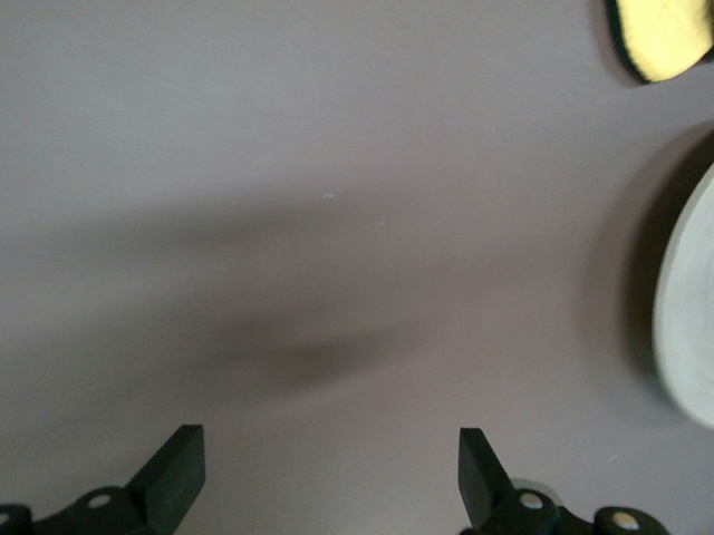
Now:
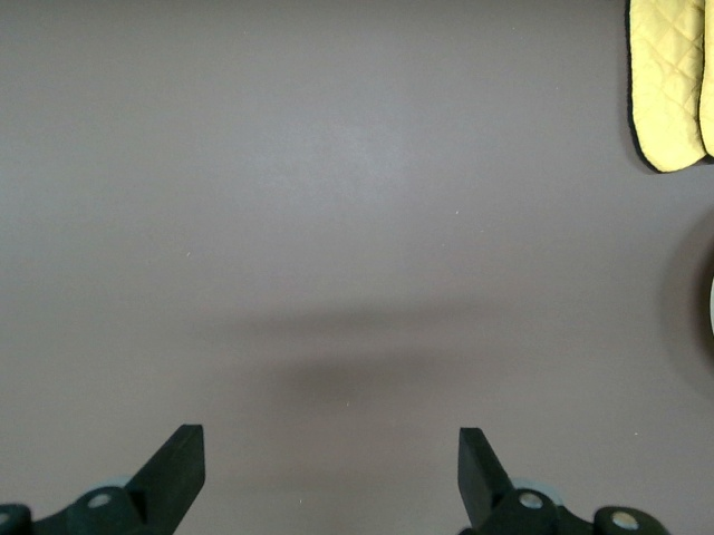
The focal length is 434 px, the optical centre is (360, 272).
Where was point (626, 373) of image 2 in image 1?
[604, 389]
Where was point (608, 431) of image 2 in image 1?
[584, 466]
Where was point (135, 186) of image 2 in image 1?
out of view
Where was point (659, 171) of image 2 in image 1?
[645, 80]
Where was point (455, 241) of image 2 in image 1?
[338, 251]
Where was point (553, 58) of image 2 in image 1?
out of view
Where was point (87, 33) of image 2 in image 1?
out of view
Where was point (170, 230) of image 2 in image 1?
out of view
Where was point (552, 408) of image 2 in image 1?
[515, 462]
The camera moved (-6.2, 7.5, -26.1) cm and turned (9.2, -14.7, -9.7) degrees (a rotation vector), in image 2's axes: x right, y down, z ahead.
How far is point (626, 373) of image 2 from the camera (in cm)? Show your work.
Same point in image 1: (604, 389)
Lens distortion: small
Corrected for the turn = (604, 389) rotated by (-9.2, 14.7, 9.7) degrees = (768, 567)
Parallax in y = 567 - 373 = 194 px
Pixels from centre = 567 - 272 = 295 px
Depth = (focal length × move down - pixels from centre × move ahead) / parallax = (434 × 7.5 - 295 × (-26.1)) / 194 = (3255 - (-7699.5)) / 194 = 10954.5 / 194 = 56.5 cm
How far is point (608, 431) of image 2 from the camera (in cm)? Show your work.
Same point in image 1: (584, 466)
Lens distortion: small
Corrected for the turn = (584, 466) rotated by (-9.2, 14.7, 9.7) degrees = (731, 667)
Parallax in y = 667 - 431 = 236 px
Pixels from centre = 667 - 272 = 395 px
Depth = (focal length × move down - pixels from centre × move ahead) / parallax = (434 × 7.5 - 395 × (-26.1)) / 236 = (3255 - (-10309.5)) / 236 = 13564.5 / 236 = 57.5 cm
